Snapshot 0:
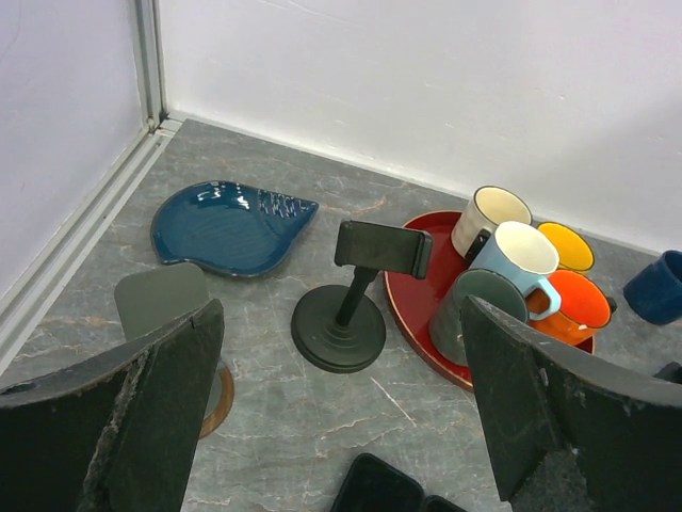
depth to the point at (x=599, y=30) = 0.546 metres
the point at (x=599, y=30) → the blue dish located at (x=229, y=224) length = 0.550 metres
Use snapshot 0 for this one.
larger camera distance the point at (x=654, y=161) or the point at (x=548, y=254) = the point at (x=654, y=161)
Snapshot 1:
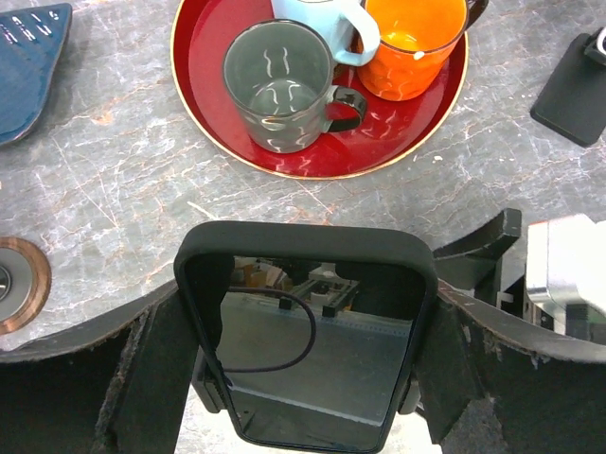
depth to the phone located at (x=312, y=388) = 0.145 metres
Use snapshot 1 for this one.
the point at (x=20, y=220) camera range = 0.372 metres
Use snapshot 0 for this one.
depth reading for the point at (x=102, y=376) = 0.082 metres
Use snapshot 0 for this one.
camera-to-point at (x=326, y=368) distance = 0.456 metres
